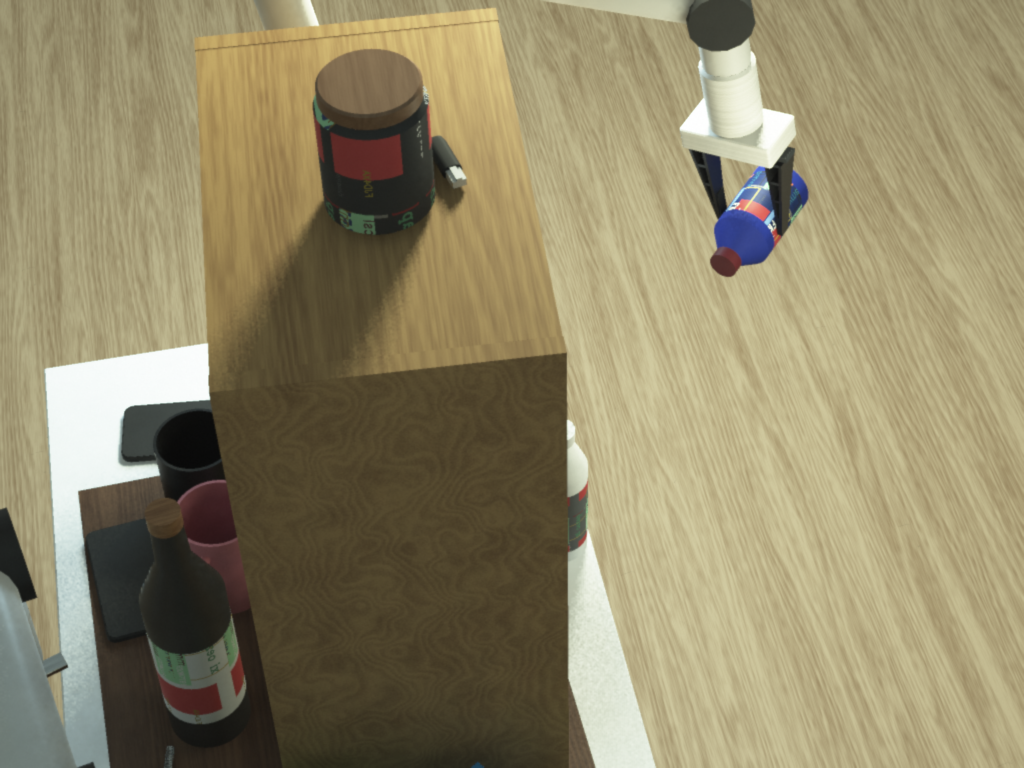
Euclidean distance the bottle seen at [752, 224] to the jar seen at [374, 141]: 0.7 metres
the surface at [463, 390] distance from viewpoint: 1.5 metres
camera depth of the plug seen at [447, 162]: 1.6 metres
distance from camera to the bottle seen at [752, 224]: 2.1 metres
